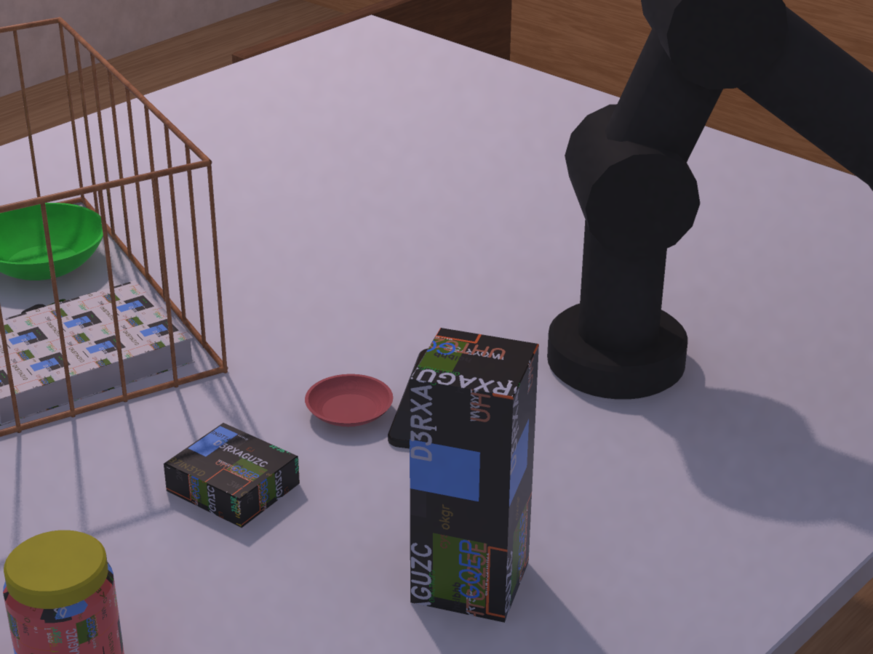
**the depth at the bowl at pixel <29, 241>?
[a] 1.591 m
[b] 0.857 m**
a

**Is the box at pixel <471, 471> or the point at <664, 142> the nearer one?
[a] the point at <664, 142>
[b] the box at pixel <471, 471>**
b

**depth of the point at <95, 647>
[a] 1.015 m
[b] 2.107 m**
a

